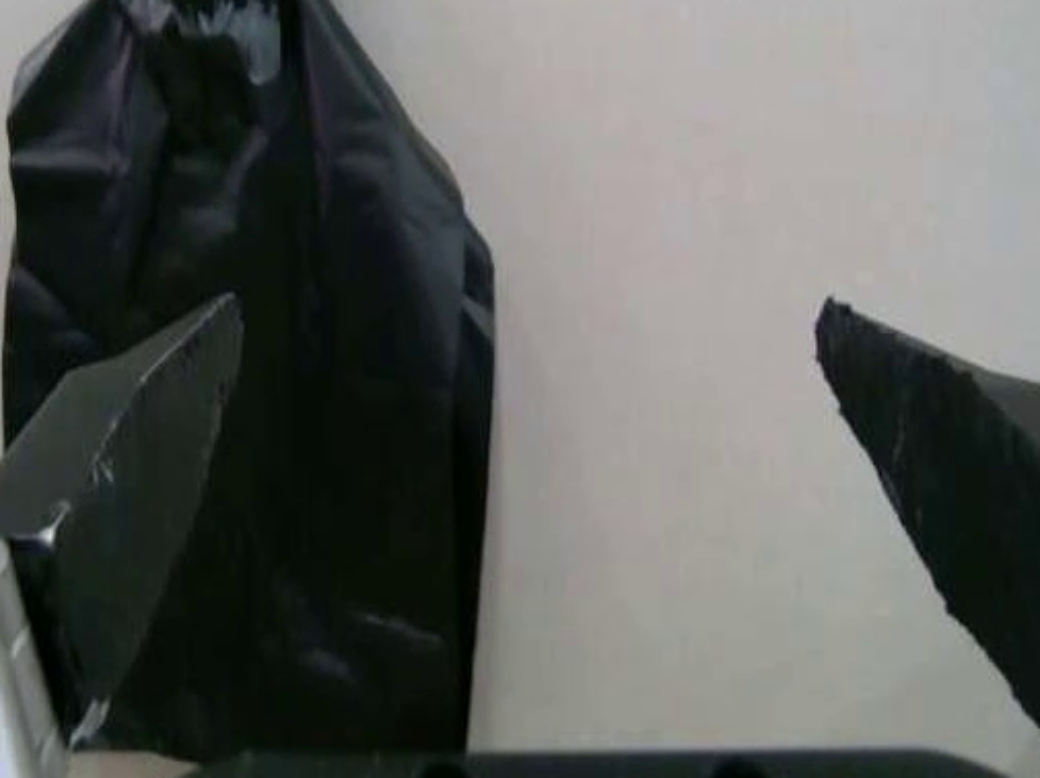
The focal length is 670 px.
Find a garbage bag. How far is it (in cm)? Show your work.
Location: (211, 145)
Opposite edges: (9, 283), (493, 283)
Apparent size = 493 − 9 = 484 px
Physical size ≈ 29.2 cm
Distance = focal length × physical size ÷ apparent size = 670 × 29.2 ÷ 484 = 40.4 cm
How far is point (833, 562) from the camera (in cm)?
36.9
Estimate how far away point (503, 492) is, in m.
0.396
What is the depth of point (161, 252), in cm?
38.6
